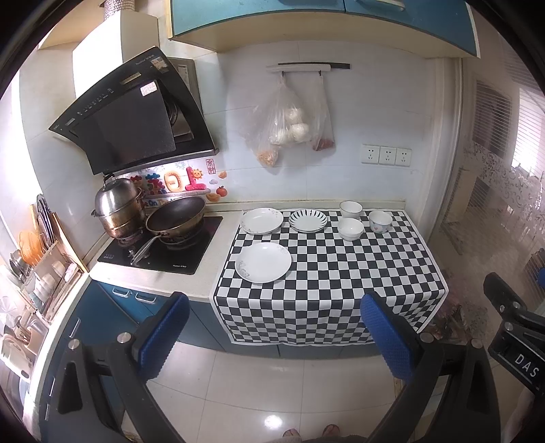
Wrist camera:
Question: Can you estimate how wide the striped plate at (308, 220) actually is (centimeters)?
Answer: 20.1 centimeters

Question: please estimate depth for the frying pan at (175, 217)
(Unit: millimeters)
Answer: 1044 millimeters

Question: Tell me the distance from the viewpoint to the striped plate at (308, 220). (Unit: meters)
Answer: 1.081 meters

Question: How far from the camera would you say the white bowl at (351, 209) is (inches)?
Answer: 42.4 inches

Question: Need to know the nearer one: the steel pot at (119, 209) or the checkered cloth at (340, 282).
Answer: the checkered cloth

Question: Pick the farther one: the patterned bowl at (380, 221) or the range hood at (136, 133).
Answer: the patterned bowl

